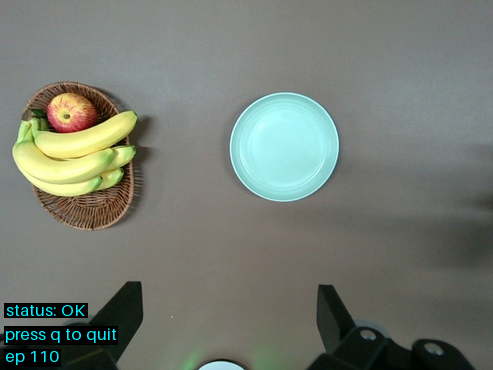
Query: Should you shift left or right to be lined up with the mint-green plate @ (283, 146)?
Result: From what I can see, right.
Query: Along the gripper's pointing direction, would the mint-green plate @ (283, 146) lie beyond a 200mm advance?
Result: Yes
